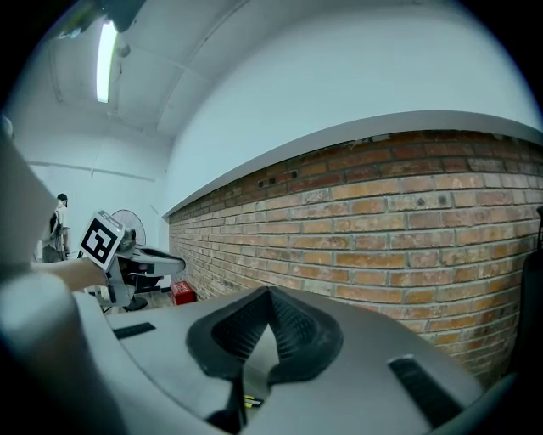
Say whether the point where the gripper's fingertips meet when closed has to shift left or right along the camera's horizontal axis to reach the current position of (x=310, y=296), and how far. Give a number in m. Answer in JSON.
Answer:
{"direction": "right", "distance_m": 0.035}

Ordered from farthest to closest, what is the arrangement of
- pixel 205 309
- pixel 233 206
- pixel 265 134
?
pixel 233 206 → pixel 265 134 → pixel 205 309

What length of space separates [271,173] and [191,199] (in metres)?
0.824

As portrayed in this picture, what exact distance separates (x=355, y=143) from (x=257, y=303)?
54.7 cm

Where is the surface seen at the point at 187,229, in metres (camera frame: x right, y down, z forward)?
(-0.931, 0.121, 1.253)

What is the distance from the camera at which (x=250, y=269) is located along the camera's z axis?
2.083 feet

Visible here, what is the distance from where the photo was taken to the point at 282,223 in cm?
54.5

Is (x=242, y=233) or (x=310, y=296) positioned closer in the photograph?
(x=310, y=296)

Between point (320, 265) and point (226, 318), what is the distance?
43.9 centimetres

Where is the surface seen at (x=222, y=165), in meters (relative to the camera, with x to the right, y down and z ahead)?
(-0.261, -0.282, 0.624)

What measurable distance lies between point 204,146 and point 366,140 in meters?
1.008

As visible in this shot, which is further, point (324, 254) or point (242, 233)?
point (242, 233)

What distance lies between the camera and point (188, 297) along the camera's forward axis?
99.0cm

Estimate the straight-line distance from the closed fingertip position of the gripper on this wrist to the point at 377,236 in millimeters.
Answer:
402

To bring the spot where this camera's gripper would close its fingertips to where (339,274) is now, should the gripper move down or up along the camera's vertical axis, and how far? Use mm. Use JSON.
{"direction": "down", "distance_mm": 138}

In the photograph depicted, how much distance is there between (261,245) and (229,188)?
44.7 cm

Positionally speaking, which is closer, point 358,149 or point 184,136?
point 358,149

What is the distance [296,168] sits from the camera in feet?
1.718

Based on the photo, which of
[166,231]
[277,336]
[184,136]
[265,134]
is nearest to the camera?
[277,336]

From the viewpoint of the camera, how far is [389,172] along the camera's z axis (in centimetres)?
31.5

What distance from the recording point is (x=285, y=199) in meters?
0.546

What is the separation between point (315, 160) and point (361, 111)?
24.5cm

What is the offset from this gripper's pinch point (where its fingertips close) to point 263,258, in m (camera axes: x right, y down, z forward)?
(-0.034, 0.136, 0.484)

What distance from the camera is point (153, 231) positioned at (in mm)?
1732

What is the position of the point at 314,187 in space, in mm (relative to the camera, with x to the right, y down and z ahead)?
(162, -121, 472)

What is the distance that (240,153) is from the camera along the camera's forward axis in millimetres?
537

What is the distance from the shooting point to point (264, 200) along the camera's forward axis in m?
0.617
